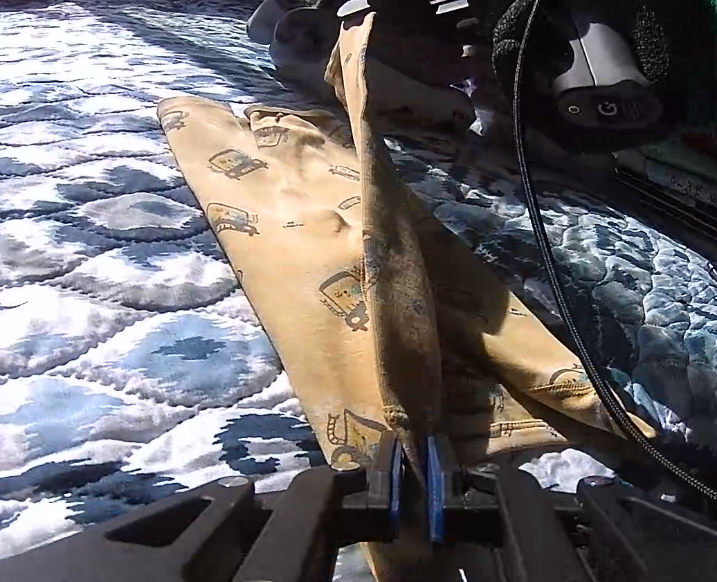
the quilt at pixel x=30, y=239 depth from viewpoint: 183 mm
distance from camera to the yellow garment at pixel x=300, y=223: 252 mm
sensor-to-pixel x=195, y=13 distance: 1021 mm
viewer distance to pixel x=342, y=356: 186 mm
